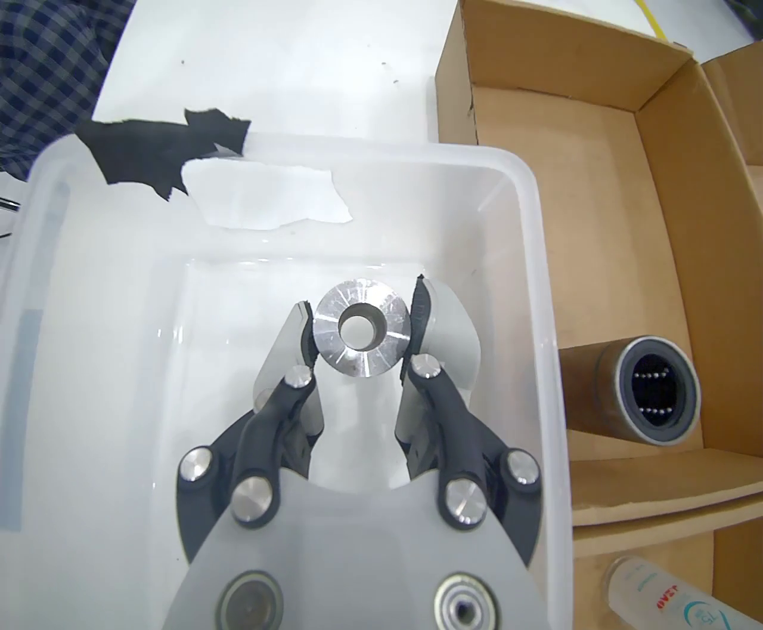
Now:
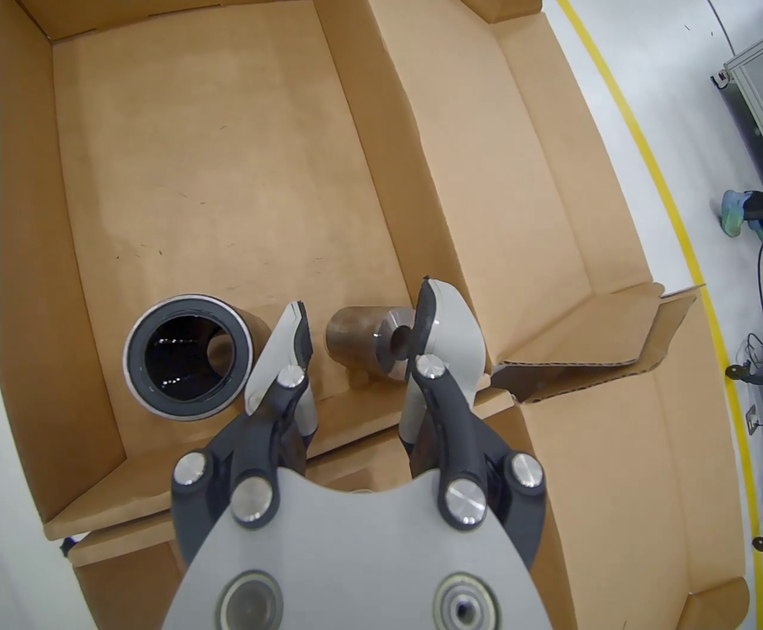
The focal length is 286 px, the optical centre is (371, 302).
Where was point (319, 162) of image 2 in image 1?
[638, 246]
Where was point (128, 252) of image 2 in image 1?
hidden
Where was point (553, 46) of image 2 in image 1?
out of view
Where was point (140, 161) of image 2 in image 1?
hidden
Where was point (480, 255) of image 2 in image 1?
out of view
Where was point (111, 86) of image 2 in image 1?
[488, 136]
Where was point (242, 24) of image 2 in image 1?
[586, 119]
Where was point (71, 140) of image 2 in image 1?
hidden
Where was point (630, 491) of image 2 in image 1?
out of view
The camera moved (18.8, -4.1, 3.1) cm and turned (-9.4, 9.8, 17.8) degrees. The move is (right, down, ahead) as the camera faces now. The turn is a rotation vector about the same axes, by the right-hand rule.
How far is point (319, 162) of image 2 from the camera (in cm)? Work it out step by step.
Match in image 1: (638, 246)
Lens distortion: too large to triangulate
Depth by eye ≈ 20.3 cm
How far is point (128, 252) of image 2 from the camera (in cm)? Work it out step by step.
Match in image 1: hidden, so can't triangulate
Depth by eye ≈ 17.4 cm
